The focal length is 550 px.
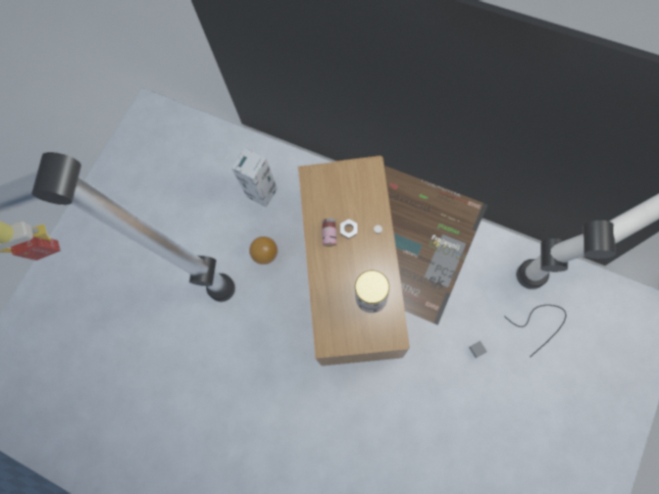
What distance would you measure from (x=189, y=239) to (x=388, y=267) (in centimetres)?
59.4

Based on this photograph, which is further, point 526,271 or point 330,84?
point 330,84

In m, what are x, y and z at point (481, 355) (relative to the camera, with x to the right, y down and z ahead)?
(0.375, 0.268, 1.370)

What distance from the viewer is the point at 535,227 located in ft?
7.16

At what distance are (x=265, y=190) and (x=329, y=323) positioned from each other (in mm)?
437

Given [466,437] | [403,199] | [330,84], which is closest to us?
[466,437]

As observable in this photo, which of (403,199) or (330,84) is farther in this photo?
(330,84)

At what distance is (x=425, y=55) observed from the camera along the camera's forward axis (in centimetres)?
152.0

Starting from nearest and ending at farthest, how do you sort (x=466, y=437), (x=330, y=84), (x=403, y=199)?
(x=466, y=437), (x=403, y=199), (x=330, y=84)

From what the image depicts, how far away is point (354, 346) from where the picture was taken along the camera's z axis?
48.27 inches

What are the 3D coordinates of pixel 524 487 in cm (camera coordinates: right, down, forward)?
(45.4, 56.2, 129.5)

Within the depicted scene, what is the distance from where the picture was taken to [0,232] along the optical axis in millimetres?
1068

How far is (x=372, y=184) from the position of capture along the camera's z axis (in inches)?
52.80

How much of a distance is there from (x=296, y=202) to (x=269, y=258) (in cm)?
19.8

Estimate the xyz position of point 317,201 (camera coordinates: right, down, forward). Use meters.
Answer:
(-0.030, -0.112, 1.337)

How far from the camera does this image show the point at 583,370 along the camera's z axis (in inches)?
53.78

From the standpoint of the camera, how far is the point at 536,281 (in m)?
1.40

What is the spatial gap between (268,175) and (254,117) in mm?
1031

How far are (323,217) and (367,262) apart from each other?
155mm

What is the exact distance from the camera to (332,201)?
52.52 inches

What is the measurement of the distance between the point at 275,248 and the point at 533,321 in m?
0.69

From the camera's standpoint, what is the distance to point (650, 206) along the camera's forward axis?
115.4cm
